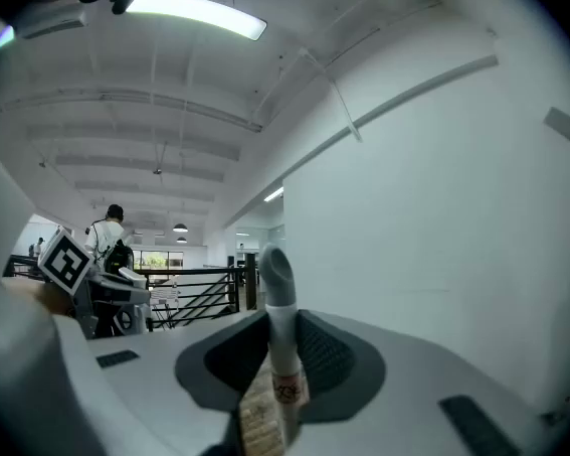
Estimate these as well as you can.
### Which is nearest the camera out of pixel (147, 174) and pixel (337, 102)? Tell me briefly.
Pixel (337, 102) is the nearer one.

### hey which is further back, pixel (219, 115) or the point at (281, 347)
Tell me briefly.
That would be pixel (219, 115).

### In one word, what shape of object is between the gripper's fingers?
Rod

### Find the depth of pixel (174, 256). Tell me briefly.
The depth is 6.00 m.

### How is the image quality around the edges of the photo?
Distorted, with dark corners

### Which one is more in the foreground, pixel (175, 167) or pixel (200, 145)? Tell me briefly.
Pixel (200, 145), I think.

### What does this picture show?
A wide-angle view from a gripper holding a pale rod-like object with a rounded end, in a large white indoor space with a dark railing and a person in the background.

